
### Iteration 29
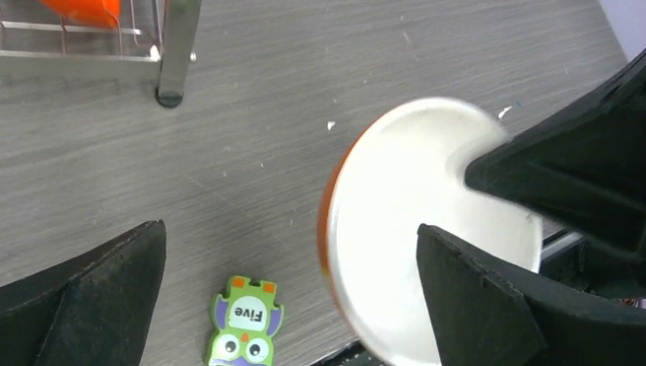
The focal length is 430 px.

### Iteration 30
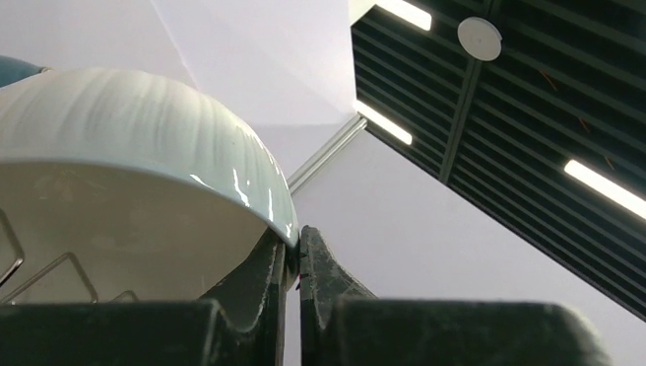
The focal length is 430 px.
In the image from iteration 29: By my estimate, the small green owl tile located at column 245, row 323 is 31.9 cm from the camera.
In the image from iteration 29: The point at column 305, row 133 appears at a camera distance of 40.1 cm.

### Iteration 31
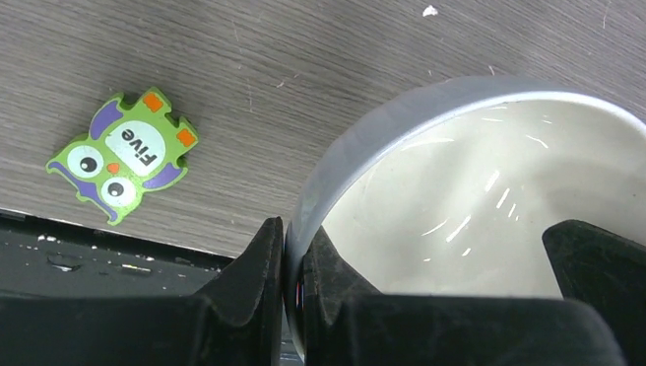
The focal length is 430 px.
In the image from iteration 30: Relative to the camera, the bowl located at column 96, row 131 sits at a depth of 9.3 cm.
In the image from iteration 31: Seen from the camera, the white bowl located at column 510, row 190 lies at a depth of 17.3 cm.
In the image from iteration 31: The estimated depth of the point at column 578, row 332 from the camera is 3.4 cm.
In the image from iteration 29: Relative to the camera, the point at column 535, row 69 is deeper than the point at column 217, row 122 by 19.1 cm.
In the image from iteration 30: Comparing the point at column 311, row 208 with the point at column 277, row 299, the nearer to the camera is the point at column 277, row 299.
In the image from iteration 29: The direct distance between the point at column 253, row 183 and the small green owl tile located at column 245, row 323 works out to 11.6 cm.
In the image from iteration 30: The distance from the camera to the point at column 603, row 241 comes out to 258.3 cm.
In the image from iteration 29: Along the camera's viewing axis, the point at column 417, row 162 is 21.8 cm out.
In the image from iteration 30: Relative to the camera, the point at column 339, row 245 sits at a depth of 99.9 cm.
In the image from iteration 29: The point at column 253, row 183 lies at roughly 36.8 cm from the camera.
